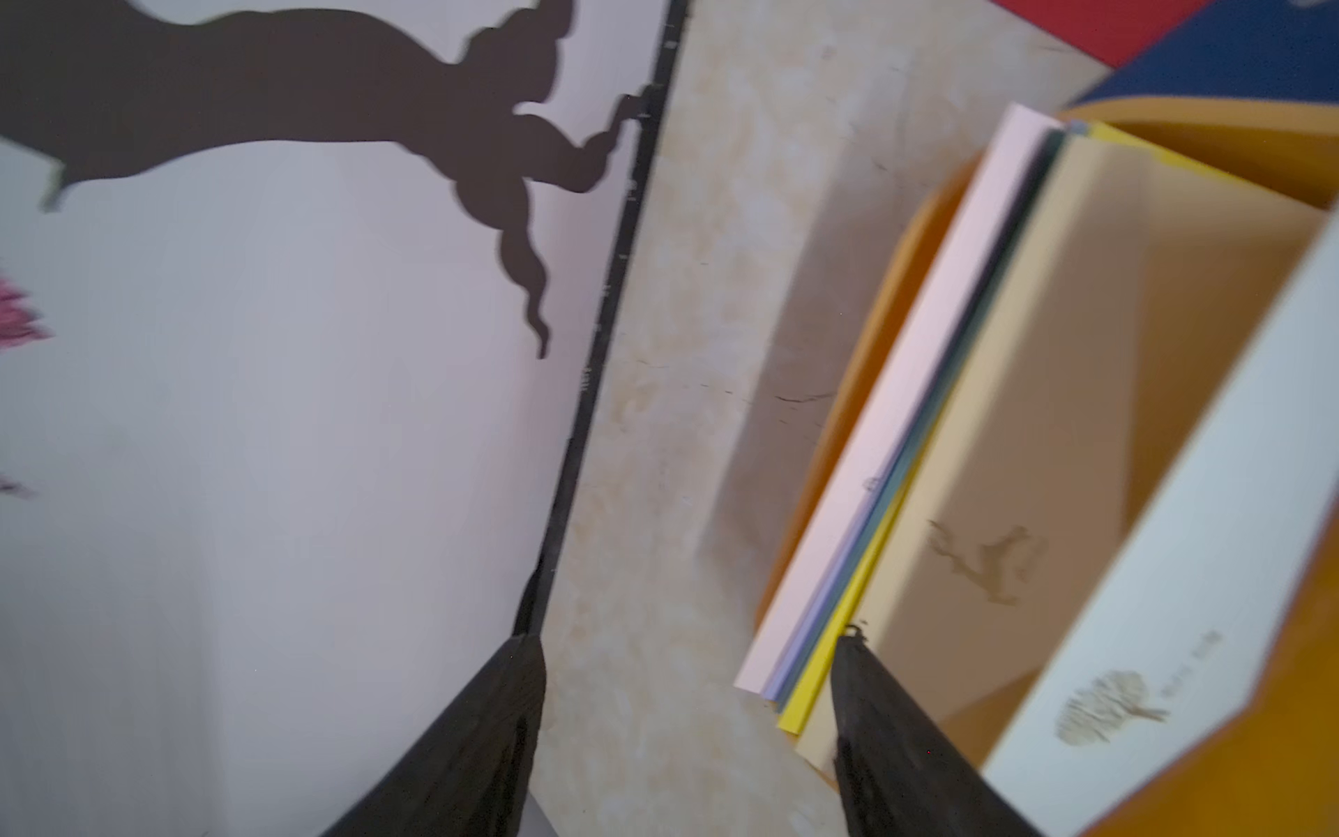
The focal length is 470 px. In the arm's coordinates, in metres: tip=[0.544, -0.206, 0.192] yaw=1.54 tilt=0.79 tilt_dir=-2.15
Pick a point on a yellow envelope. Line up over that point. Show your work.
Yellow envelope: at (815, 675)
Where the gripper would land: (851, 529)
Offset right in the image ~ -0.012 m
Offset up in the image ~ -0.058 m
Image right, in the arm's axes = (cos(yaw), sin(yaw)) = (cos(1.54), sin(1.54)) = (0.031, 1.000)
Image up, in the arm's axes = (-sin(yaw), cos(yaw)) = (-1.000, 0.031)
Move = offset right * image right + offset up * image up = -0.012 * (0.031, 1.000) + (-0.058) * (-1.000, 0.031) = (0.058, -0.014) m
New position = tip + move = (0.544, -0.206) + (0.058, -0.014) = (0.602, -0.220) m
Distance to move = sqrt(0.058**2 + (-0.014)**2) = 0.060 m
Lined up to begin with (within 0.02 m)? 0.060 >= 0.02, so no
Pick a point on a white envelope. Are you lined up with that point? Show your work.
White envelope: at (1195, 550)
Where the gripper would land: (851, 529)
Offset right in the image ~ 0.083 m
Offset up in the image ~ 0.017 m, after correcting for the viewing angle (in raw pixels, the point is below the landing spot)
Image right, in the arm's axes = (cos(yaw), sin(yaw)) = (cos(1.54), sin(1.54)) = (0.031, 1.000)
Image up, in the arm's axes = (-sin(yaw), cos(yaw)) = (-1.000, 0.031)
Move = offset right * image right + offset up * image up = 0.083 * (0.031, 1.000) + 0.017 * (-1.000, 0.031) = (-0.014, 0.084) m
New position = tip + move = (0.544, -0.206) + (-0.014, 0.084) = (0.530, -0.122) m
Distance to move = sqrt((-0.014)**2 + 0.084**2) = 0.085 m
Lined up (within 0.02 m)? 0.085 >= 0.02, so no
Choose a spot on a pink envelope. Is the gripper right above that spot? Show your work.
Pink envelope: at (905, 406)
Where the gripper would land: (851, 529)
Offset right in the image ~ 0.017 m
Offset up in the image ~ 0.044 m
Image right, in the arm's axes = (cos(yaw), sin(yaw)) = (cos(1.54), sin(1.54)) = (0.031, 1.000)
Image up, in the arm's axes = (-sin(yaw), cos(yaw)) = (-1.000, 0.031)
Move = offset right * image right + offset up * image up = 0.017 * (0.031, 1.000) + 0.044 * (-1.000, 0.031) = (-0.043, 0.018) m
New position = tip + move = (0.544, -0.206) + (-0.043, 0.018) = (0.501, -0.188) m
Distance to move = sqrt((-0.043)**2 + 0.018**2) = 0.047 m
Lined up (within 0.02 m)? 0.047 >= 0.02, so no
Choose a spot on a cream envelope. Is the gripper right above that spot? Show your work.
Cream envelope: at (1072, 406)
Where the gripper would land: (851, 529)
Offset right in the image ~ 0.059 m
Offset up in the image ~ 0.046 m
Image right, in the arm's axes = (cos(yaw), sin(yaw)) = (cos(1.54), sin(1.54)) = (0.031, 1.000)
Image up, in the arm's axes = (-sin(yaw), cos(yaw)) = (-1.000, 0.031)
Move = offset right * image right + offset up * image up = 0.059 * (0.031, 1.000) + 0.046 * (-1.000, 0.031) = (-0.044, 0.060) m
New position = tip + move = (0.544, -0.206) + (-0.044, 0.060) = (0.500, -0.146) m
Distance to move = sqrt((-0.044)**2 + 0.060**2) = 0.074 m
Lined up (within 0.02 m)? 0.074 >= 0.02, so no
